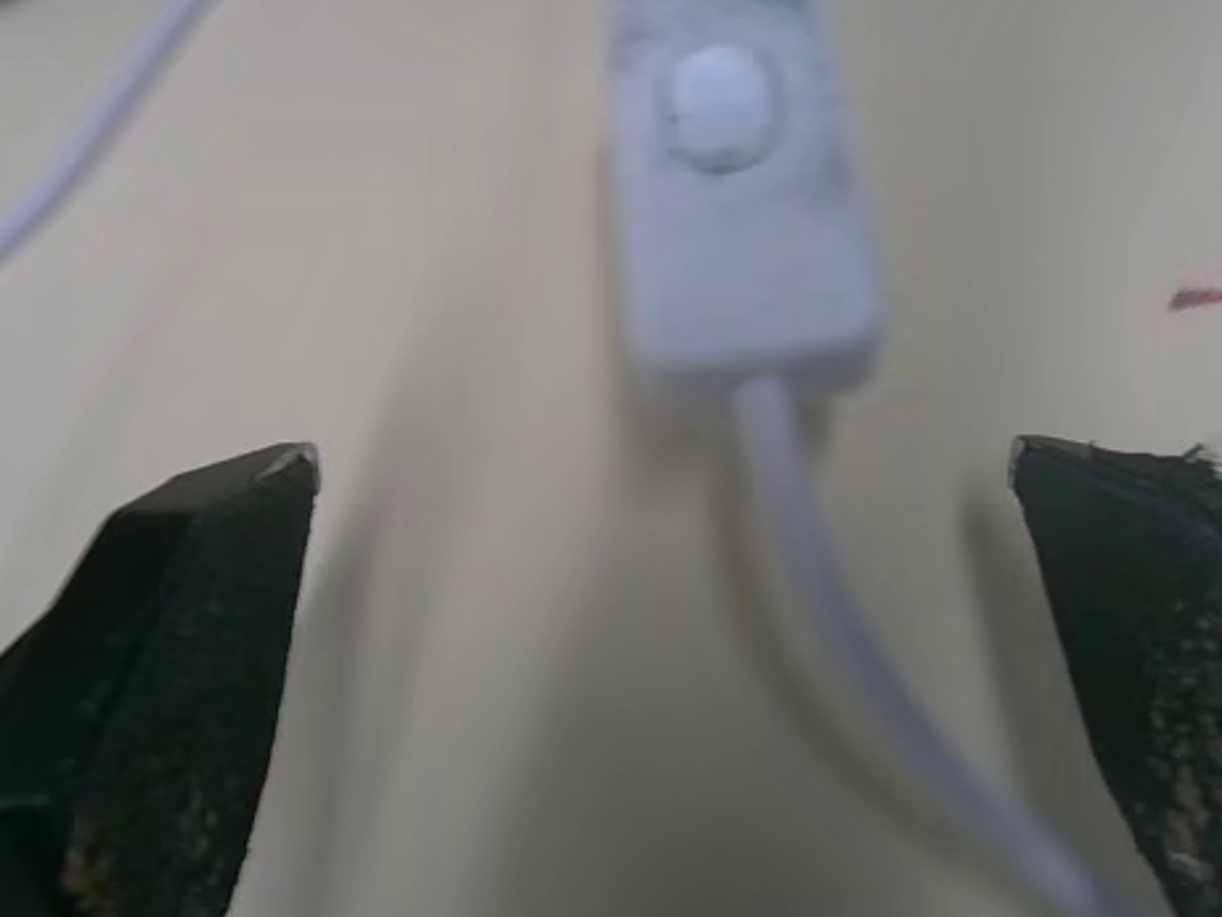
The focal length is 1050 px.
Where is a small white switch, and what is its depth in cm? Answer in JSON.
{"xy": [722, 112], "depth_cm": 11.2}
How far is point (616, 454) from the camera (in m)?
0.134
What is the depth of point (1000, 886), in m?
0.101
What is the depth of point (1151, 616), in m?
0.077
